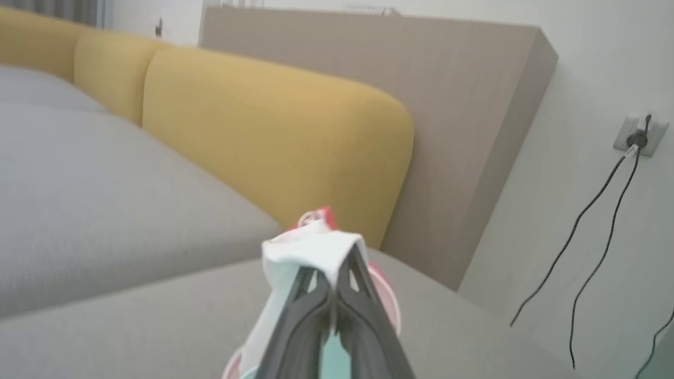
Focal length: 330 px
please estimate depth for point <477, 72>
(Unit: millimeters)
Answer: 836 millimeters
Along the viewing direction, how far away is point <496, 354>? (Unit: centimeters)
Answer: 43.4 centimeters
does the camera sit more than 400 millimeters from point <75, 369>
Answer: no
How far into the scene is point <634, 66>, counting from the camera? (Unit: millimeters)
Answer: 833 millimeters
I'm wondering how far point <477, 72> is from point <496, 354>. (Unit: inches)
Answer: 25.9 inches
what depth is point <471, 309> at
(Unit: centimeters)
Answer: 54.3 centimeters
